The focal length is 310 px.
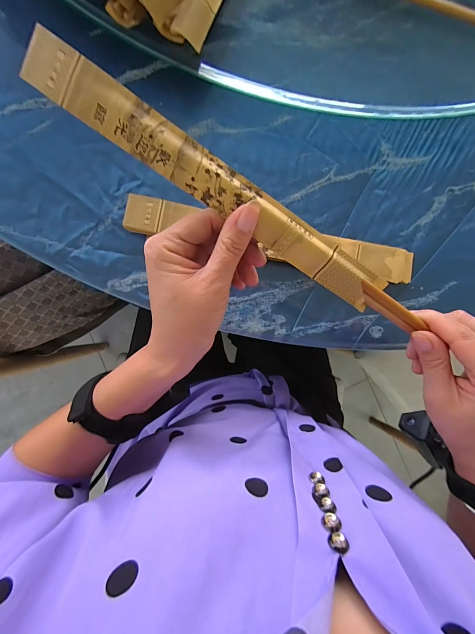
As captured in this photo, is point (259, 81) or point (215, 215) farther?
point (259, 81)

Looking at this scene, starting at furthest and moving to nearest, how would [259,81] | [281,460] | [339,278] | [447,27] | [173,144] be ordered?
[447,27]
[259,81]
[281,460]
[339,278]
[173,144]

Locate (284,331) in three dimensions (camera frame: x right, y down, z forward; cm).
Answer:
(4.6, 1.4, 30.3)

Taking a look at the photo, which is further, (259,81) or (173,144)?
(259,81)

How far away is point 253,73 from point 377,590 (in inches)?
14.99

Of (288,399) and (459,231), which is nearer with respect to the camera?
(459,231)

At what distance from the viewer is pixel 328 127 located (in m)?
0.314

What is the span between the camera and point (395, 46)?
0.290 meters

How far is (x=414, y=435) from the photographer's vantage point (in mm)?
310

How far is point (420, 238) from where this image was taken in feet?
1.047

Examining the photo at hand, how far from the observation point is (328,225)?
1.019 ft

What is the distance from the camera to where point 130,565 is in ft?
0.540

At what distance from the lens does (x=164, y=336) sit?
0.690 feet

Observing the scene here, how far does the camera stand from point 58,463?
261mm

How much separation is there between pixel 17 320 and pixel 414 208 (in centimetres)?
57.4

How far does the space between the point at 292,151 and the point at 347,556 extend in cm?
33.3

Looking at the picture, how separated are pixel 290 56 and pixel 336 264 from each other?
0.206 meters

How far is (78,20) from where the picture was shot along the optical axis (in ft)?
0.958

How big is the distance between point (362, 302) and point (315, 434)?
14.3 cm

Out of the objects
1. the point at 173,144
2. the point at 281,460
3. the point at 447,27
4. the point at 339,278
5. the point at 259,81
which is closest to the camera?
the point at 173,144

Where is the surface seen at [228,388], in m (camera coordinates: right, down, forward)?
(-0.012, 0.100, 0.425)

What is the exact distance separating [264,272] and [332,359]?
0.861 metres

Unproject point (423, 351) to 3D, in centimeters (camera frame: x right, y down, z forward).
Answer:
(13.6, 2.5, 22.3)
